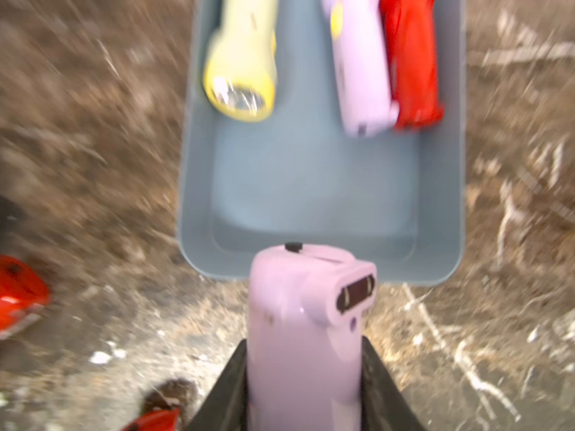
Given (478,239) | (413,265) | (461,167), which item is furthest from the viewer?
(478,239)

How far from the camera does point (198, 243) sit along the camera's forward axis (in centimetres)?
16.6

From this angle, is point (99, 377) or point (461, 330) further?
point (461, 330)

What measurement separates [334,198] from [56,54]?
225 millimetres

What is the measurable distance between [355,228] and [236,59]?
13.9cm

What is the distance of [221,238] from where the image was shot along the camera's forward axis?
0.612 ft

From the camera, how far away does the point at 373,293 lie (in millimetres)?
78

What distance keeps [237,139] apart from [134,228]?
96mm

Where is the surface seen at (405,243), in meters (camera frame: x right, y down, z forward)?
(0.100, 0.022, 0.197)

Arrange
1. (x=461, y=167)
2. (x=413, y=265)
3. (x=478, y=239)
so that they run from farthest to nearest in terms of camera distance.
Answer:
(x=478, y=239)
(x=413, y=265)
(x=461, y=167)

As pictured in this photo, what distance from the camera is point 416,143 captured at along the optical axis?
0.663ft

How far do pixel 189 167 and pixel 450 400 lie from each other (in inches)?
10.46

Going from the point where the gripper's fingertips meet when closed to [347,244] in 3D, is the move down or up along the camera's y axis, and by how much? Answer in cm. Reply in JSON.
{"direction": "up", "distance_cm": 2.8}

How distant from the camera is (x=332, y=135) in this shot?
19.6 cm

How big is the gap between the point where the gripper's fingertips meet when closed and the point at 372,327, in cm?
12.2

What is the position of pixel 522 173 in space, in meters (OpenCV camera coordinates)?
(0.223, -0.037, 0.212)

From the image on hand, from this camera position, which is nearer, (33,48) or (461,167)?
(461,167)

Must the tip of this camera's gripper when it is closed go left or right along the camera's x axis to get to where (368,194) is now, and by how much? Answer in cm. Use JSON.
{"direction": "right", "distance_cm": 6.0}

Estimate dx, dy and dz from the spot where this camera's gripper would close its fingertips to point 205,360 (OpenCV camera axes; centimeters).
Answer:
(-6.7, 4.9, 8.7)

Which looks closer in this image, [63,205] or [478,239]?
[63,205]

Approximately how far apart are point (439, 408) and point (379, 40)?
274 millimetres

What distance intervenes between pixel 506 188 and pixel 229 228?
0.821ft

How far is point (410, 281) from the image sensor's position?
0.507ft

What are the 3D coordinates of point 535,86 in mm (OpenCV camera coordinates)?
(244, -119, 219)

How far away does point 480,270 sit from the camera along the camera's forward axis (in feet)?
0.669

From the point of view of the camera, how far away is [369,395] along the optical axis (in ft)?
0.232

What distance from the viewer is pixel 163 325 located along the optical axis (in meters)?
0.181
